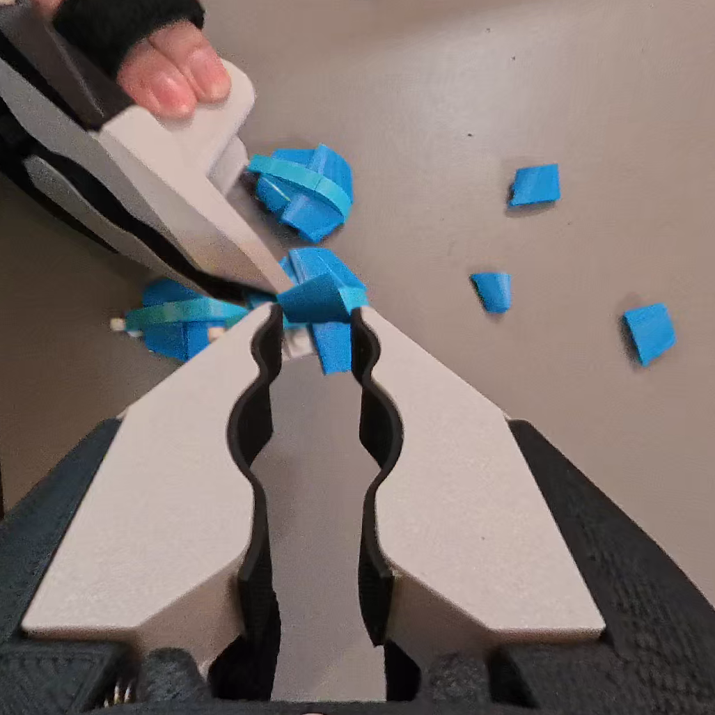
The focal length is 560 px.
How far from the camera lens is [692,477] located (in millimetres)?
243

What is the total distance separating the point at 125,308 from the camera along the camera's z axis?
22.7 centimetres

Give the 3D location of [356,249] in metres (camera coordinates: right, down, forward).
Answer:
(-0.002, -0.047, 0.248)

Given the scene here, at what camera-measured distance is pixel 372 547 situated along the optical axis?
0.074 metres

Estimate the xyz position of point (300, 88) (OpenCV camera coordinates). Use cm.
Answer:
(-2.9, -12.7, 26.5)

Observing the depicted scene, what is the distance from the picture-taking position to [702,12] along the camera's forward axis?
309 mm

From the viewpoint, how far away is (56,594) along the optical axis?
65mm

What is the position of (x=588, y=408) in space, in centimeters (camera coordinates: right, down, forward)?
(9.6, 2.2, 24.5)

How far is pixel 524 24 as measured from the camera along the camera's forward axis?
11.50 inches

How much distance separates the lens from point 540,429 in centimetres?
23.9

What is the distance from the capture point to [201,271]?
160 millimetres

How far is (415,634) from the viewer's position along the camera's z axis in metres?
0.072
